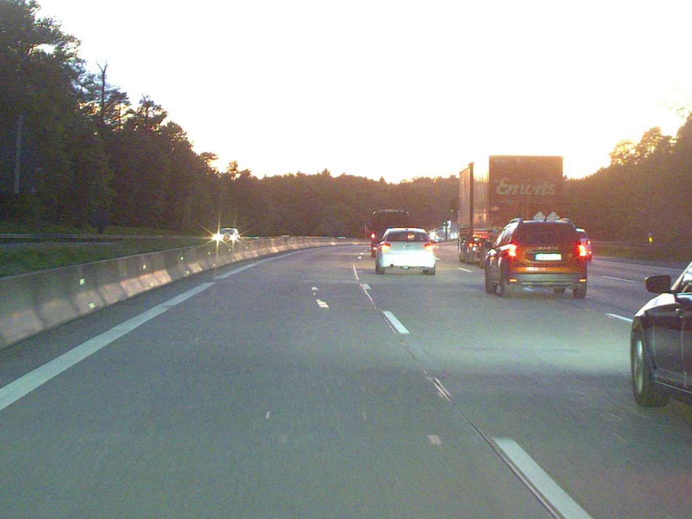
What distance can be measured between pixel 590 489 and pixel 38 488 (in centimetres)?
299

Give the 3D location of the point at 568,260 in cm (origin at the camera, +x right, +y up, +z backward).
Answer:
(436, -3, -3547)

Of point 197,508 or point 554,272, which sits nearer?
point 197,508

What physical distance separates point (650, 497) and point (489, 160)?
6003cm

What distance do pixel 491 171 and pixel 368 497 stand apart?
198ft

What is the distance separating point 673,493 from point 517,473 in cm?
102

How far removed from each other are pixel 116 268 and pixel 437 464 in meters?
21.9

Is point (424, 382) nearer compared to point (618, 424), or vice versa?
point (618, 424)

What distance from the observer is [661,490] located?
986cm

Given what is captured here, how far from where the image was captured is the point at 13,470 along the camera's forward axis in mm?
10423

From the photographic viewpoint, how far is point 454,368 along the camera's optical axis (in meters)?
17.8

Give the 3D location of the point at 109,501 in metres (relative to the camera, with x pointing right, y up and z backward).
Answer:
(-1.20, -1.23, -9.17)

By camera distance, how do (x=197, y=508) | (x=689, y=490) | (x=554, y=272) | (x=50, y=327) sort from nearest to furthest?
(x=197, y=508) < (x=689, y=490) < (x=50, y=327) < (x=554, y=272)

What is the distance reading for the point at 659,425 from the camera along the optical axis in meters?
13.1

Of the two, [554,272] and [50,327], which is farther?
[554,272]

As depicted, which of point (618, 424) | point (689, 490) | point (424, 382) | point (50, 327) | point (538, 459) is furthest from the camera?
point (50, 327)

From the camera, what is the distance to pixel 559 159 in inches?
2383

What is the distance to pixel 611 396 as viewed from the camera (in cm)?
1509

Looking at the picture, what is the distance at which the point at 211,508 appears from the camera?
355 inches

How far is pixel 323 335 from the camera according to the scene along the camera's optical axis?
2237cm

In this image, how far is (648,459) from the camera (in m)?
11.1

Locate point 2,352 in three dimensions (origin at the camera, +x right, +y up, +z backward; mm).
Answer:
(-3674, -992, -19238)

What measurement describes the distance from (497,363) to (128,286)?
50.8 ft
